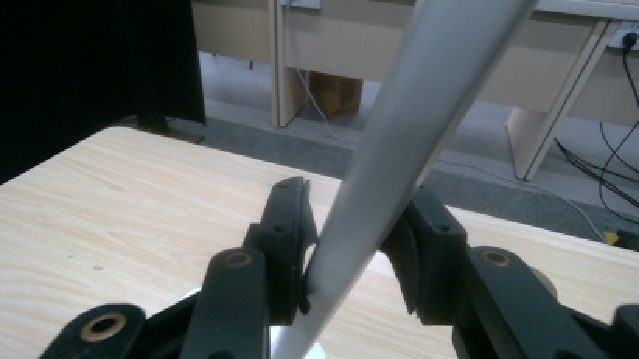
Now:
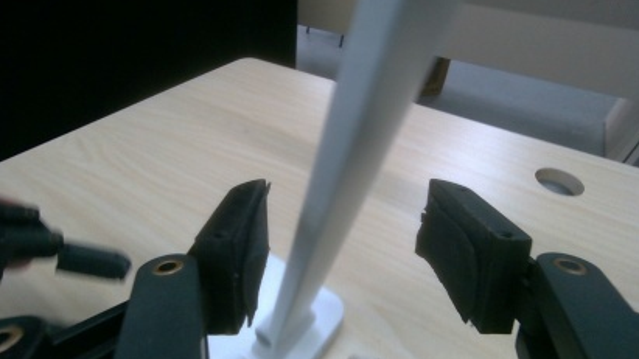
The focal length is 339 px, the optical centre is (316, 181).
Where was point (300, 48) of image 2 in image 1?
[207, 74]
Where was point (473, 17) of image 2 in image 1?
[381, 39]
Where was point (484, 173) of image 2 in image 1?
hidden
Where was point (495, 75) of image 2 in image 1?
hidden
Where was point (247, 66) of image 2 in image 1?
[112, 140]
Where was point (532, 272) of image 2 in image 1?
on the gripper
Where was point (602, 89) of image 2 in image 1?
[504, 101]
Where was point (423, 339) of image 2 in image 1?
out of view
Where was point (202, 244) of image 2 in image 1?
on the gripper
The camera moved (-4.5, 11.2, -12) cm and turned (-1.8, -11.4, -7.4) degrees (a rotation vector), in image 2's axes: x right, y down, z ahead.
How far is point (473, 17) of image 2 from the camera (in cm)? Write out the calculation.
In image 1: (381, 39)
Lens distortion: small
Corrected for the turn = (381, 39) rotated by (1.8, 11.4, 7.4) degrees = (477, 31)
Shift in y = 31 − 17 = 14 px
Pixels from centre = 31 − 181 = -150 px
Depth = (focal length × move down − pixels from centre × move ahead) ÷ shift = (339 × 11.2 − (-150) × (-12)) ÷ 14 = (3796.8 − 1800) ÷ 14 = 1996.8 ÷ 14 = 142.6 cm
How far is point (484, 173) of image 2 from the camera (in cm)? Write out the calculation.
In image 1: hidden, so can't triangulate
Estimated depth ≈ 39.1 cm
